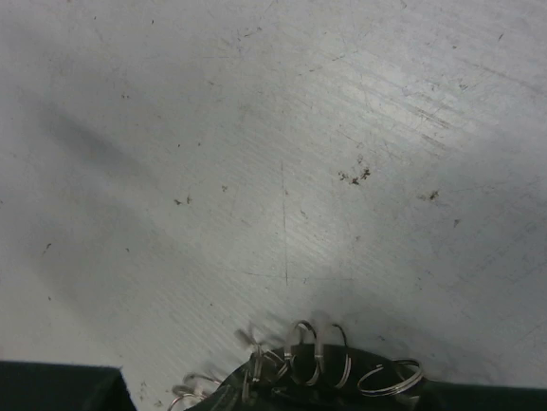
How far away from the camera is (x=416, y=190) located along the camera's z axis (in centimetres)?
12.2

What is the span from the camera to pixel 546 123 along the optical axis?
10.5cm

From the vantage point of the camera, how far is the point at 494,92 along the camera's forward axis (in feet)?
0.36

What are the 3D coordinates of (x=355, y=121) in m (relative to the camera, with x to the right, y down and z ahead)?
(0.028, -0.029, 0.127)

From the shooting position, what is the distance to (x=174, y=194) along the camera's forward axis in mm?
165

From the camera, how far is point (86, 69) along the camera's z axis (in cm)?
17.9

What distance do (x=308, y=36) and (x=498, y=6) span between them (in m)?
0.06

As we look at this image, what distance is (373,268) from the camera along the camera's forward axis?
131 millimetres

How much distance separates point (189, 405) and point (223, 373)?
30 millimetres

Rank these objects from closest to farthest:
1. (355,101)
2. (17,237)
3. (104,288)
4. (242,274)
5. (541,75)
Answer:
(541,75)
(355,101)
(242,274)
(104,288)
(17,237)

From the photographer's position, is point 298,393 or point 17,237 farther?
point 17,237

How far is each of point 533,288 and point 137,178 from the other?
0.519ft

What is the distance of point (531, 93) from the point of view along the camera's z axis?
0.10 metres

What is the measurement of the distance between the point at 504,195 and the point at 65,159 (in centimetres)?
19.8

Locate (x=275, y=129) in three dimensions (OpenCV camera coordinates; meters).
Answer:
(0.001, -0.029, 0.140)

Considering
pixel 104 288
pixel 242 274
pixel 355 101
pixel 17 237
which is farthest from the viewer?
pixel 17 237

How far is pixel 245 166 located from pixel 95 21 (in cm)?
10.5

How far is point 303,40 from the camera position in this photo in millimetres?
131

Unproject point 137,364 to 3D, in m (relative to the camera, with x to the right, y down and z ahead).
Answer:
(-0.069, 0.081, 0.190)

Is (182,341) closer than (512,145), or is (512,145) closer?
(512,145)

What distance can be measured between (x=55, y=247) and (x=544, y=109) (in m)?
0.23

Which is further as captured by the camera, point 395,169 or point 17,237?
point 17,237

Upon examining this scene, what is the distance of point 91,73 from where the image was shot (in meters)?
0.18
